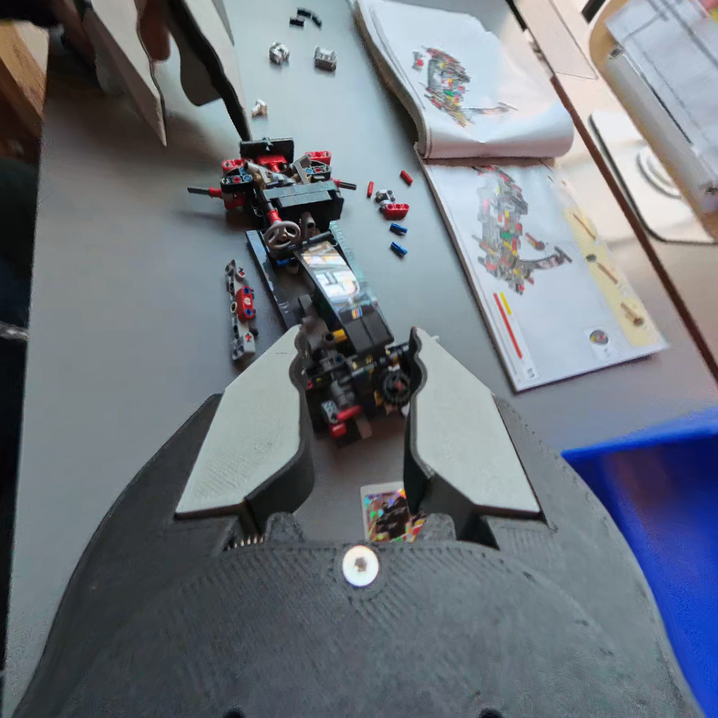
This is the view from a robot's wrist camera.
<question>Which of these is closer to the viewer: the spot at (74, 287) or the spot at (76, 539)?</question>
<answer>the spot at (76, 539)</answer>
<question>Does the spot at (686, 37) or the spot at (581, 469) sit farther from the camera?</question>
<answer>the spot at (686, 37)</answer>
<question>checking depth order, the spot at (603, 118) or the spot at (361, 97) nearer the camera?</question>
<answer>the spot at (361, 97)</answer>
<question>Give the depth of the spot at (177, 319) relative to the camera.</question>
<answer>around 20.5 centimetres</answer>
